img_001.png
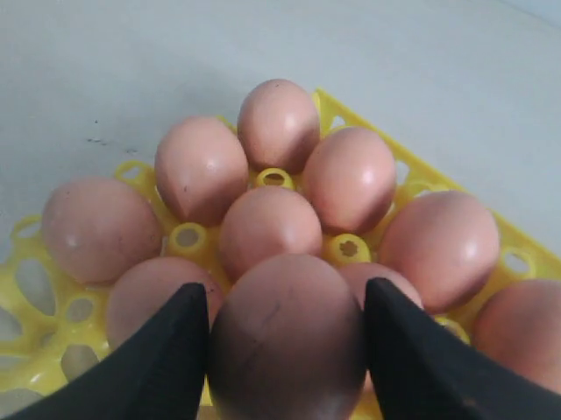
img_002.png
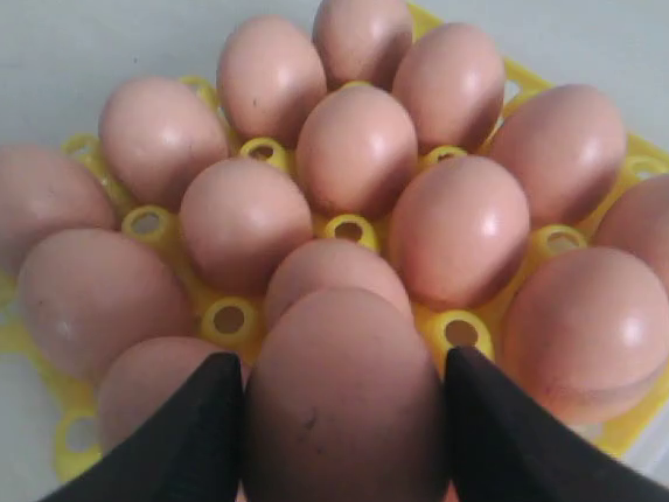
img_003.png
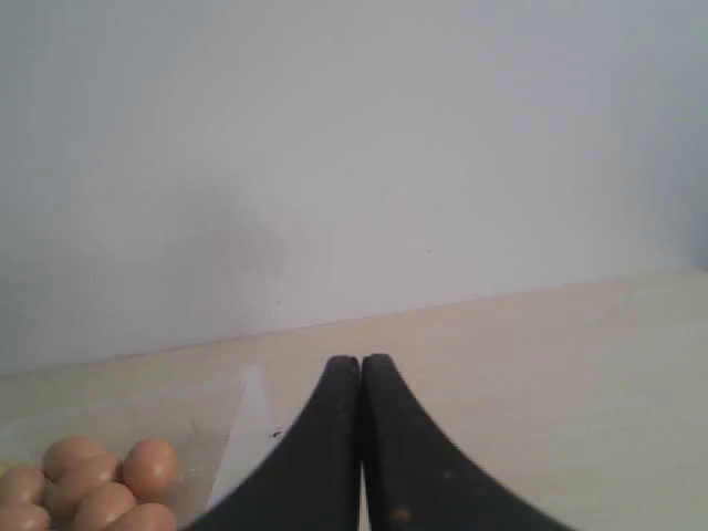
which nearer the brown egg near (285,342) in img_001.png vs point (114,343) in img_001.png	the brown egg near (285,342) in img_001.png
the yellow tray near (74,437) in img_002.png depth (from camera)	6.2 inches
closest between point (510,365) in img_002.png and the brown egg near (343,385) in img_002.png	the brown egg near (343,385) in img_002.png
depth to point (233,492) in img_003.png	2.8 inches
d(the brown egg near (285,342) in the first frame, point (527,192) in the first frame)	8.6 inches
